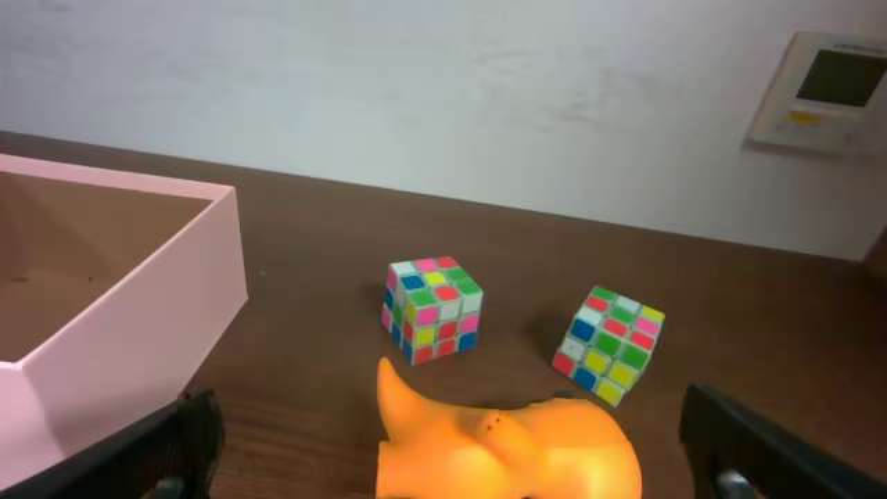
1. How should the jaws travel relative to themselves to get to the orange toy at pixel (546, 451)?
Right 52 mm, then down 110 mm, then forward 87 mm.
2. How far left/right must the TCP travel to sit in line with the cube at pixel (433, 291)?
Left 6 mm.
3. Along the line the hand is pointing, how far ahead of the fingertips does the cube at pixel (433, 291) lie?
213 mm.
